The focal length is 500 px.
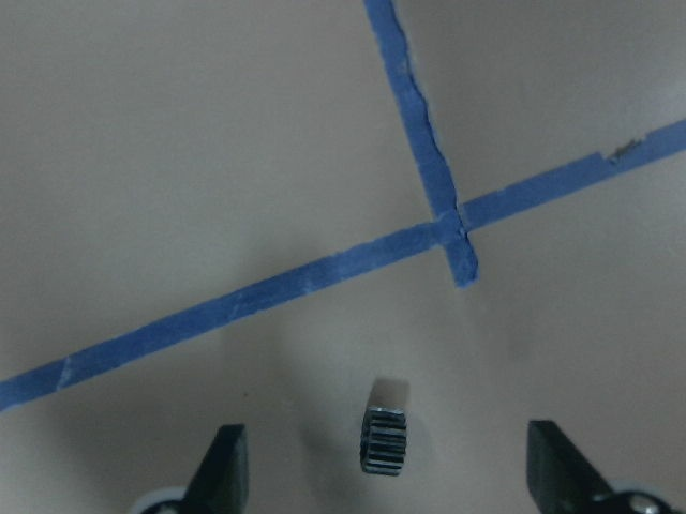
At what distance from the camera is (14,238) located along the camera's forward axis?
0.158 m

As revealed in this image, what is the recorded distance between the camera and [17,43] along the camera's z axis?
147mm

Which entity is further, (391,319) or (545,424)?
(391,319)

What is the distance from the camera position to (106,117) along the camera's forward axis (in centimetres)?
15.3

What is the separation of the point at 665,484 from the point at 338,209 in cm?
16.8

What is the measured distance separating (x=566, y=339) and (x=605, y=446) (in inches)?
1.86

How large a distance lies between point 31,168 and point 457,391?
0.523ft

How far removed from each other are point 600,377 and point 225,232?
14.4 centimetres

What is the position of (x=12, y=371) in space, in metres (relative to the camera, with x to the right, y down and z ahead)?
(-0.112, 0.038, 0.166)

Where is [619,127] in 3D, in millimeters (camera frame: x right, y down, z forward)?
(91, -44, 165)

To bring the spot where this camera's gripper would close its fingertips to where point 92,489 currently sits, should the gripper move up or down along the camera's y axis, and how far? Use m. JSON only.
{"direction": "down", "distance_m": 0.025}

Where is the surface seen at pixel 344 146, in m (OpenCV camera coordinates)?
(0.000, -0.036, 0.159)

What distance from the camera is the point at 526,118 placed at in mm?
162

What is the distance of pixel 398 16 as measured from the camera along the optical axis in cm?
15.3

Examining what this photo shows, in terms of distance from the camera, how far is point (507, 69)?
0.158 meters

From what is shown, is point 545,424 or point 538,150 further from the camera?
point 538,150

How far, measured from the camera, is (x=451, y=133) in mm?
161

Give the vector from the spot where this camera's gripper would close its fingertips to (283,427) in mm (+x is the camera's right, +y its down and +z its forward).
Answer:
(-35, 3, 17)

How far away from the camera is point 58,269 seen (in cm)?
16.1

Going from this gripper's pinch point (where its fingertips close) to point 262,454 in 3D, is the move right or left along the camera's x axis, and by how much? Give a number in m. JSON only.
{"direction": "left", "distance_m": 0.043}

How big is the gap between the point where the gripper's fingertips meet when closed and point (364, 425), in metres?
0.016

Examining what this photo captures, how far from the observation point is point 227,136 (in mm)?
156

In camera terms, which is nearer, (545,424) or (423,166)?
(545,424)

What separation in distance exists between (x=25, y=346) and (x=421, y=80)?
6.16 inches

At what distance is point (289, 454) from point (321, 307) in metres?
0.056
